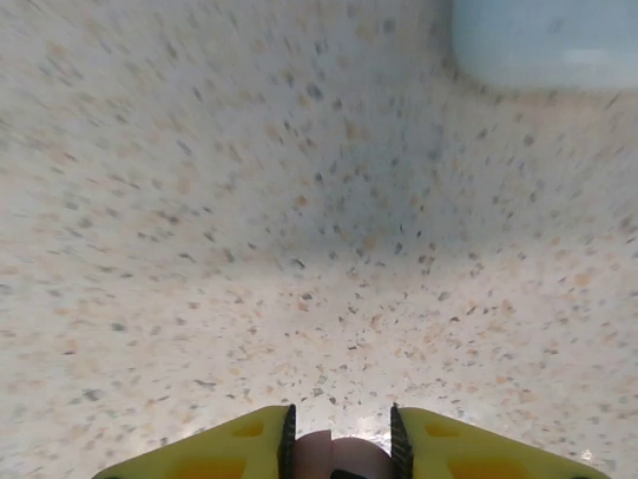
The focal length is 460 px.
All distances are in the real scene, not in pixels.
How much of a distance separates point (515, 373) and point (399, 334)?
3.9cm

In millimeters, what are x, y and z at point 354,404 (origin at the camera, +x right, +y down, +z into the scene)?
(11, 53, 147)

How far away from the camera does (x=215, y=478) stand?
0.070m

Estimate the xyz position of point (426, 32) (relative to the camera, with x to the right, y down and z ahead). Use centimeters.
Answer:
(3.1, -6.0, 13.4)

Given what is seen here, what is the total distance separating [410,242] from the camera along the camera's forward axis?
140mm

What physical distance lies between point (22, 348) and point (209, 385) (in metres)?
0.065

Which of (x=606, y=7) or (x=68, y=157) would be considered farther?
(x=68, y=157)

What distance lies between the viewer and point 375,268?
142 mm

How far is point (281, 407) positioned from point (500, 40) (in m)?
0.102

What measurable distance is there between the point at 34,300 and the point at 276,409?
4.37 inches

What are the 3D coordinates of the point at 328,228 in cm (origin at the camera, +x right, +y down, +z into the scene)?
(0.3, -0.3, 14.3)

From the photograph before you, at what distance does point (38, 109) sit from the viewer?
5.83 inches

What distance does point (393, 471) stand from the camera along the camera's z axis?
0.085m

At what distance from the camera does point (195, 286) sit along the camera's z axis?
0.149 m

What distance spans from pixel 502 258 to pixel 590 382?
0.049 meters

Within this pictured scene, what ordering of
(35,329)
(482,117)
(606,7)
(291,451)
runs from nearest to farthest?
(291,451) < (606,7) < (482,117) < (35,329)

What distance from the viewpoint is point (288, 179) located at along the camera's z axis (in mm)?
142

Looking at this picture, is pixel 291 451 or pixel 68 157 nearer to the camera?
pixel 291 451

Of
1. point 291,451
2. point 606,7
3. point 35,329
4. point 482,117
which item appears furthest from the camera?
point 35,329

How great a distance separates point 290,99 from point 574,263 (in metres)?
0.099

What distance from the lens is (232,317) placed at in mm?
148

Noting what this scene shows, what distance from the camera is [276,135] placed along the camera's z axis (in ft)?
0.464
